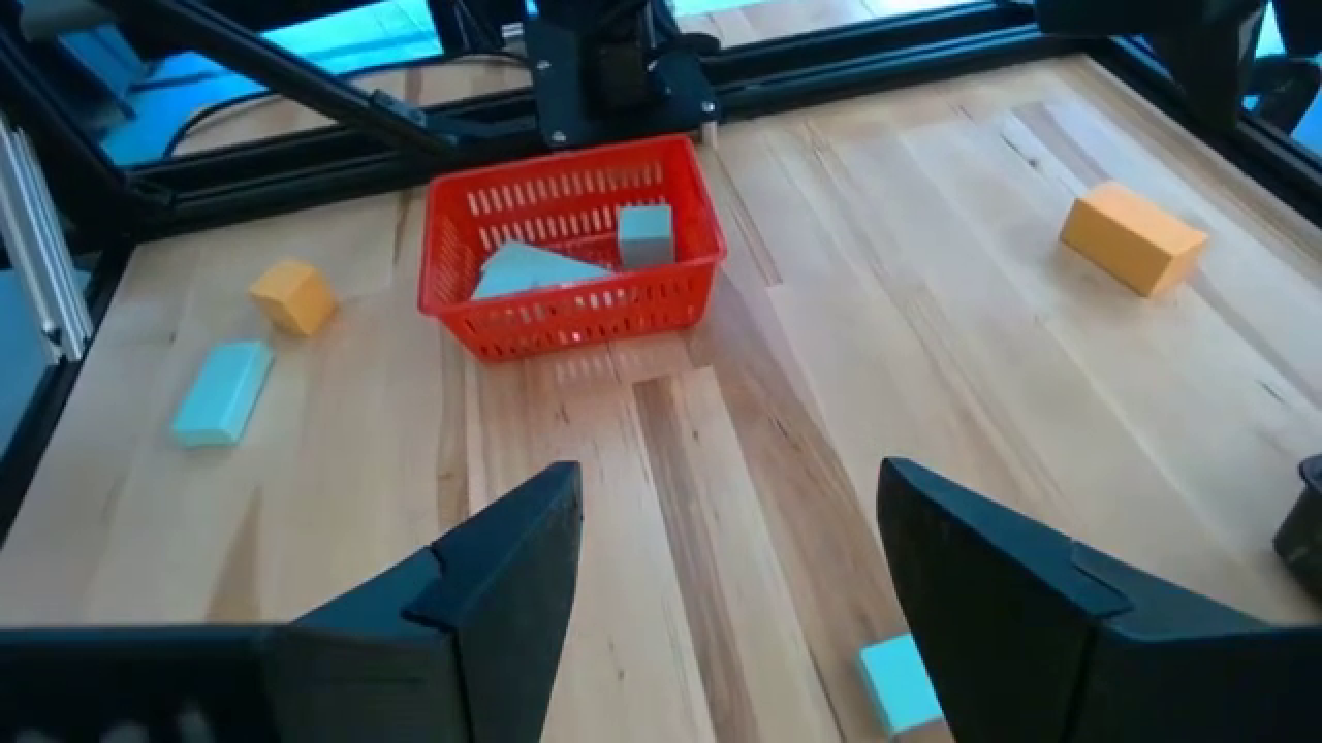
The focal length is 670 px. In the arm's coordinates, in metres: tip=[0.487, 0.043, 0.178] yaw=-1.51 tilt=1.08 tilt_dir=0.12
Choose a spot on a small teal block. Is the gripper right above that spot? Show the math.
Small teal block: at (899, 682)
Where the gripper would land: below the image
Error right in the image ≈ 0.055 m
Error up in the image ≈ 0.019 m
Image right, in the arm's axes = (cos(yaw), sin(yaw)) = (cos(-1.51), sin(-1.51)) = (0.061, -0.998)
Image up, in the arm's axes = (-sin(yaw), cos(yaw)) = (0.998, 0.061)
Move = error right · image right + error up · image up = 0.055 · (0.061, -0.998) + 0.019 · (0.998, 0.061) = (0.022, -0.054) m
New position = tip + move = (0.487, 0.043) + (0.022, -0.054) = (0.509, -0.011) m
Length of the move = √(0.022² + (-0.054)²) = 0.058 m
Lined up (within 0.02 m)? 0.058 ≥ 0.02, so no
